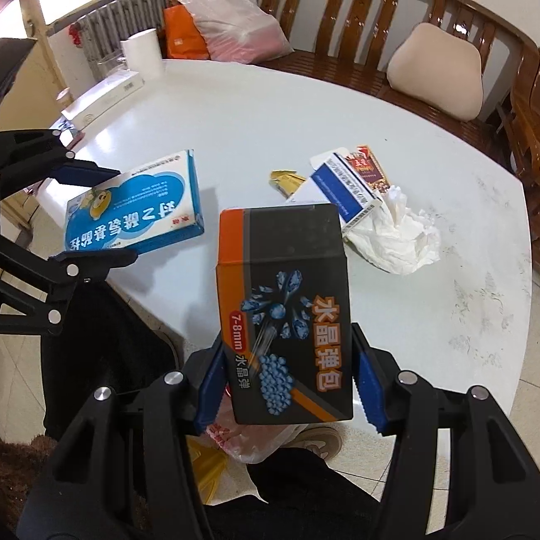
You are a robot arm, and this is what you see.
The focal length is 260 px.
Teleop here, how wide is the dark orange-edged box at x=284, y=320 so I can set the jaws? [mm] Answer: About 48 mm.
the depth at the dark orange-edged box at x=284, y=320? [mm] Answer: About 91 mm.
